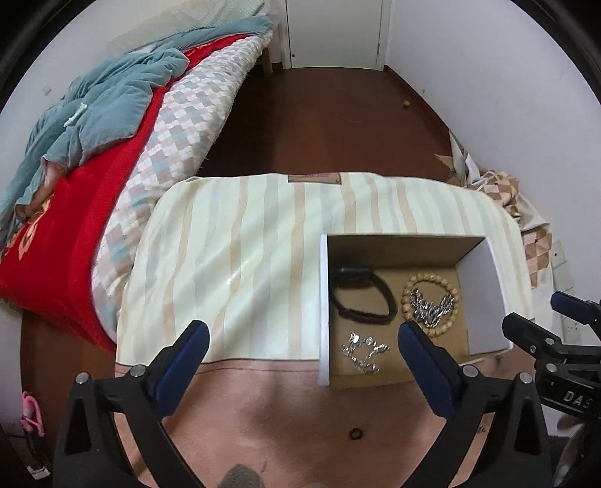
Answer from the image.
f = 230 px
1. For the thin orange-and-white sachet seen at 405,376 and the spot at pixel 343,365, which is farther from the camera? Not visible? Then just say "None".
None
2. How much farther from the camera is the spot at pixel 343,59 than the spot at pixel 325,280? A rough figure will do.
about 1325 mm
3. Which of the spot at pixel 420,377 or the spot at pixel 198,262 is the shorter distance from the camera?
the spot at pixel 420,377
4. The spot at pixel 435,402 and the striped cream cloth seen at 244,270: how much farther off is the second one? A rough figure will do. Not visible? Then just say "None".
about 183 mm
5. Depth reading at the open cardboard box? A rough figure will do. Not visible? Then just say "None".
about 163 mm
